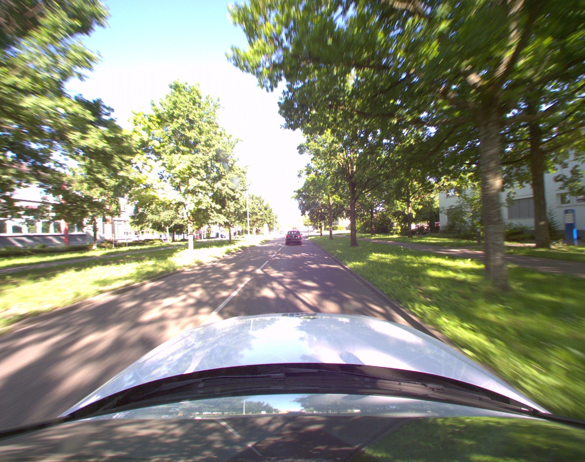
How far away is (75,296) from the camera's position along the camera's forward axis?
17.8 feet

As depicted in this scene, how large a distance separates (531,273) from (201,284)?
916cm

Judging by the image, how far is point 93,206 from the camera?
8955mm

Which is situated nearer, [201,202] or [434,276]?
[434,276]

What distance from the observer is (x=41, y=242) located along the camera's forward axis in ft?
69.1

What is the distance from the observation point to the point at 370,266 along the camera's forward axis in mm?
7518

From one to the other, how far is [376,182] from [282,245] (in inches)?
429

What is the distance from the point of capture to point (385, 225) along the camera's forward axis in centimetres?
4356

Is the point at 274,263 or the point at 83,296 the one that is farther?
the point at 274,263

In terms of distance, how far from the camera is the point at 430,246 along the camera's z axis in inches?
582

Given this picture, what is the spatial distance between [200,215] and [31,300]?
1259 cm

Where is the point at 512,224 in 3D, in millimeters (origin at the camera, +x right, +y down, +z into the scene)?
(19978, -509, 20255)

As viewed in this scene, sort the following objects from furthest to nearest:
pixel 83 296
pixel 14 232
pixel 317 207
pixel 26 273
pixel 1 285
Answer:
pixel 317 207 > pixel 14 232 > pixel 26 273 > pixel 1 285 > pixel 83 296

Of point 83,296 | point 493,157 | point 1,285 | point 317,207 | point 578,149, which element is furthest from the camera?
point 317,207

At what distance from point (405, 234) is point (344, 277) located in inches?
1123

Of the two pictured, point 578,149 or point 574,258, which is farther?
point 578,149

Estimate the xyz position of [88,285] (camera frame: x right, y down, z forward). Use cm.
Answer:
(-589, 157, 619)

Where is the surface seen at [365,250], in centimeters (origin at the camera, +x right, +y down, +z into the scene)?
(423, 128, 1345)

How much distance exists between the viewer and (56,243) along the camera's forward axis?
23646mm

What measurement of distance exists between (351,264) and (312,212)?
28702mm

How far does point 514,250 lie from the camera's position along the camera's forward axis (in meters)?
10.2

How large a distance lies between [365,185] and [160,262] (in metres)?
14.2

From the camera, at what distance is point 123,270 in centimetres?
853
